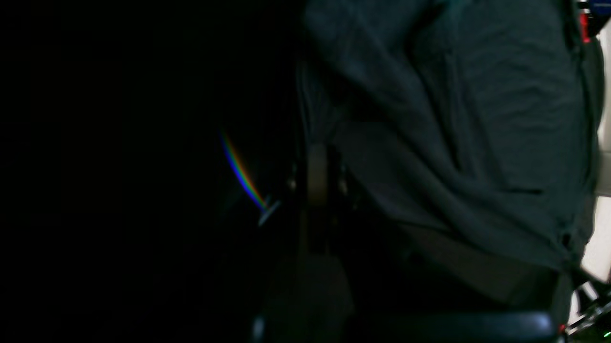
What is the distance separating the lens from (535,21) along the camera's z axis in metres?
0.305

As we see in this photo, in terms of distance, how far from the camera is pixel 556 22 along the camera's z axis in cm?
33.5
